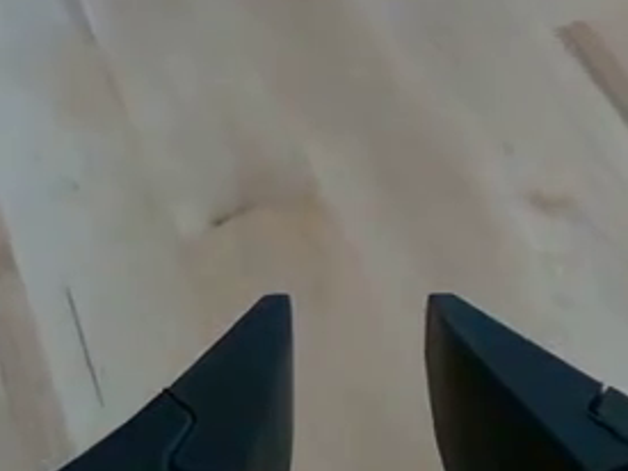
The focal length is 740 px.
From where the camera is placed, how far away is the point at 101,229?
217 mm

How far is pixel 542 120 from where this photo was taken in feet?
0.716

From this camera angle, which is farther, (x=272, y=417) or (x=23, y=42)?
(x=23, y=42)

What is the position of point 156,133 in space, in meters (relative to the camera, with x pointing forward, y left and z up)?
(0.228, 0.049, 0.031)

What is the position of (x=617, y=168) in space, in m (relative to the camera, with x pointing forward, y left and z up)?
(0.210, -0.086, 0.019)

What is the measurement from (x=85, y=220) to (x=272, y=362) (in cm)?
15.2

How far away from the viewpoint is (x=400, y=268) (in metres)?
0.205

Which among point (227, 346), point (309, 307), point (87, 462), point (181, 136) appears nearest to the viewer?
point (87, 462)

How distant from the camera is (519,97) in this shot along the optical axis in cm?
22.1

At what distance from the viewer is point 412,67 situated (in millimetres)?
228

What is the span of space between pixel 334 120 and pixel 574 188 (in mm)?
72

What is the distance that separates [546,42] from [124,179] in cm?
13.6

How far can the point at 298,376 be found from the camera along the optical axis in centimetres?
19.7

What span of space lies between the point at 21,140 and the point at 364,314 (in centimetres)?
12.1

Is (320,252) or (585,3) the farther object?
(585,3)

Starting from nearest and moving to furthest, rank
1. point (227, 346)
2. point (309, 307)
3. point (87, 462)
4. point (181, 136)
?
point (87, 462) → point (227, 346) → point (309, 307) → point (181, 136)

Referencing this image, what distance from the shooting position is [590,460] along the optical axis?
6.2 centimetres

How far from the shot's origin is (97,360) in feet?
0.667

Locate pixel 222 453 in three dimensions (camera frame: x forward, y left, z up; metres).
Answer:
(0.063, 0.008, -0.018)

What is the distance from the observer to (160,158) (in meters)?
0.224

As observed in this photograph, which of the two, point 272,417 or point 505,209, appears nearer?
point 272,417

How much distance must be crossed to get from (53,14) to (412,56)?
12.2 cm

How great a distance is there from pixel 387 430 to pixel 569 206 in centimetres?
8.0
